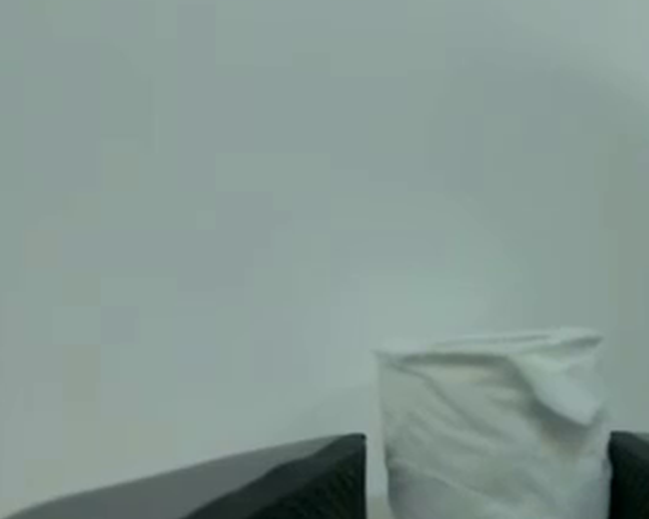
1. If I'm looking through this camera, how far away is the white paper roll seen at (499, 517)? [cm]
5.8
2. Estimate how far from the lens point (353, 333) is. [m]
0.134
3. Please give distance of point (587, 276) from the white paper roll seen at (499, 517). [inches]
5.4
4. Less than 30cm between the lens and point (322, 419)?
yes
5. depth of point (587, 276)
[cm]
14.5
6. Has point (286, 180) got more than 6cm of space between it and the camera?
yes
